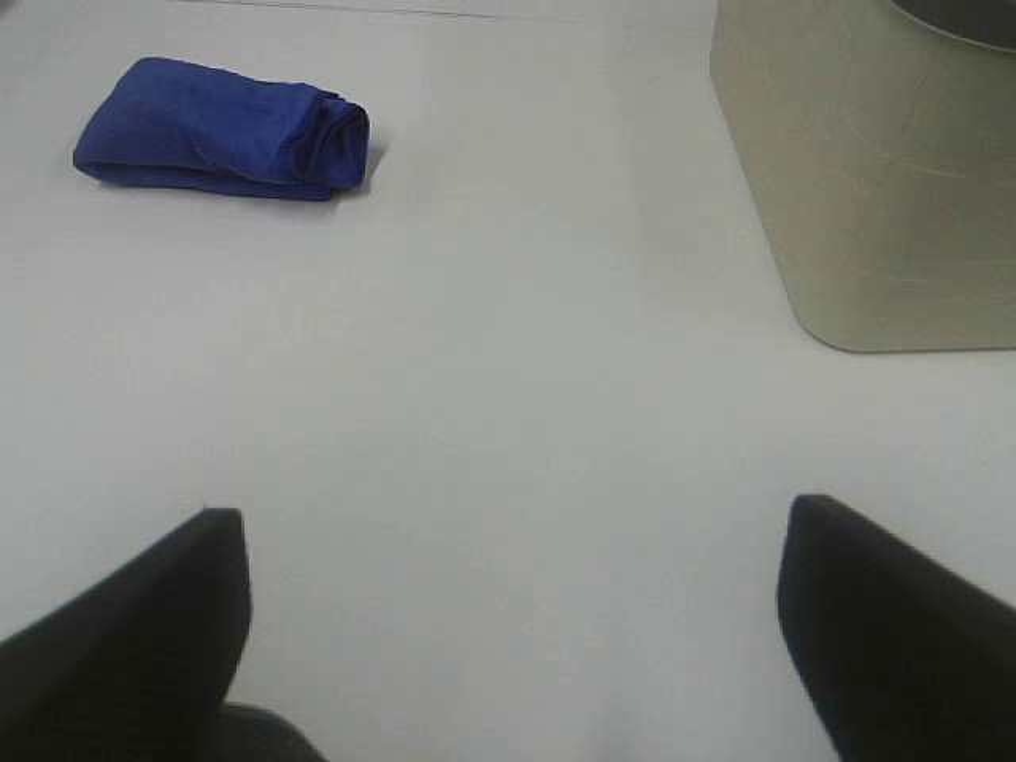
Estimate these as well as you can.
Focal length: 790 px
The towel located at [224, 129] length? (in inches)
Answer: 7.1 in
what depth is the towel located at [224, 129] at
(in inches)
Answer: 19.6 in
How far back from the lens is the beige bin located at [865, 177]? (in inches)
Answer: 13.7 in
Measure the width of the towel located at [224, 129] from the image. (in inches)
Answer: 3.2 in
